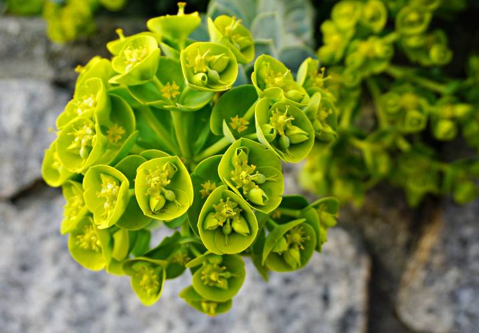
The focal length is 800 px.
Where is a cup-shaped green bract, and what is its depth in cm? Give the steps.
Pixel: (170, 89)
Edges: (128, 86), (211, 99)
Apparent size = √((211 - 128)² + (99 - 86)²) = 84 px
Actual size ≈ 1.7 cm
Distance = focal length · actual size / apparent size = 800 · 1.7 / 84 = 16.2 cm
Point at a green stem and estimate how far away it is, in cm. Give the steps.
Pixel: (415, 78)
Edges: (387, 67), (445, 90)
Apparent size = √((445 - 387)² + (90 - 67)²) = 62 px
Actual size ≈ 1.7 cm
Distance = focal length · actual size / apparent size = 800 · 1.7 / 62 = 21.9 cm
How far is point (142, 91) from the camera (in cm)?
16.0
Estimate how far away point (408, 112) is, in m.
0.21
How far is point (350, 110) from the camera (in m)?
0.22
